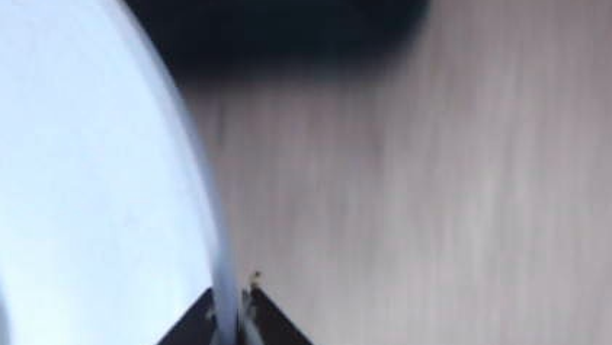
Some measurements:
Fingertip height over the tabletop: 11 cm.
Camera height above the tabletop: 22 cm.
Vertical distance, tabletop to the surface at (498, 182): 0 cm.
